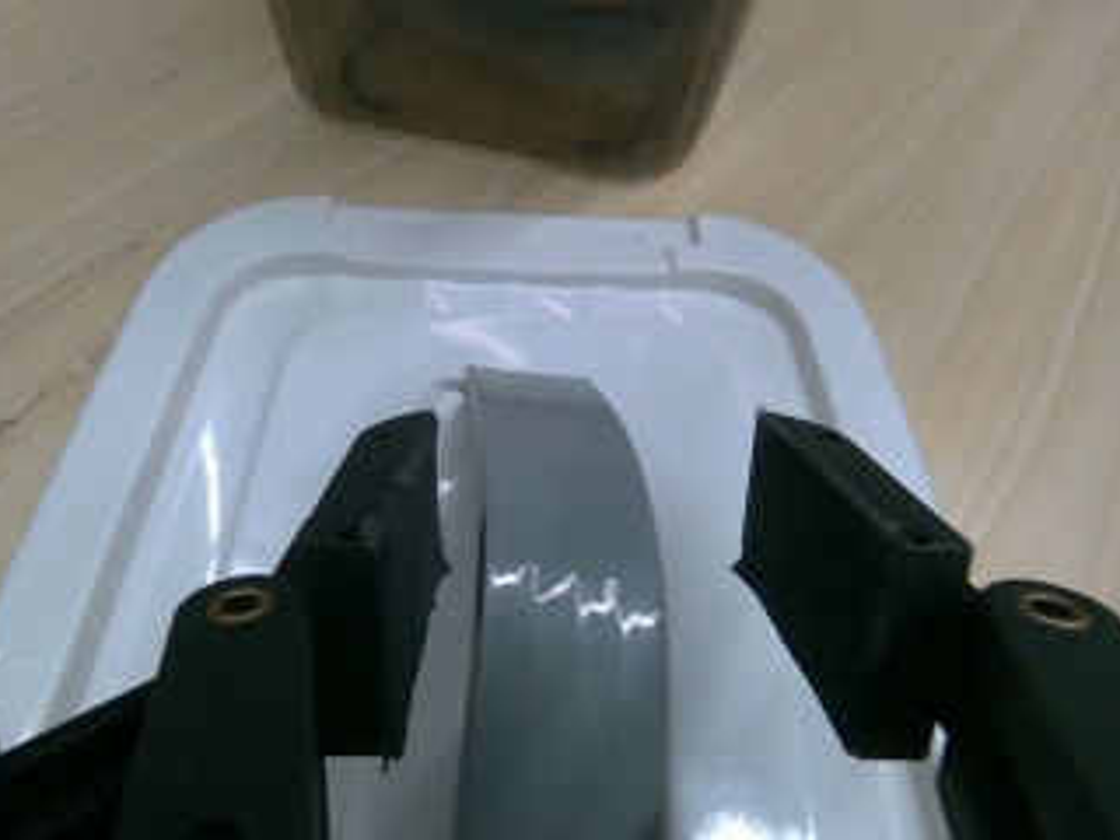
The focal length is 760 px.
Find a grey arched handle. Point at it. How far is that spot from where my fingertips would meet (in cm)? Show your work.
Where the fingertips would meet: pixel (593, 470), depth ≈ 11.4 cm
Grey arched handle: pixel (568, 579), depth ≈ 8.9 cm
Ahead = object depth − fingertip depth = 8.9 − 11.4 = -2.5 cm
Right of the fingertips ≈ -0.5 cm
Down from the fingertips ≈ 1.1 cm
Distance = √(ahead² + right² + down²) = √((-2.5)² + (-0.5)² + 1.1²) = 2.8 cm
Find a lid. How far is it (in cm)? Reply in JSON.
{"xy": [222, 351], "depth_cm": 17.4}
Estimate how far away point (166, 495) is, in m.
0.154
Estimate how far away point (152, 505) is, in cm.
15.1
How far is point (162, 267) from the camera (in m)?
0.180
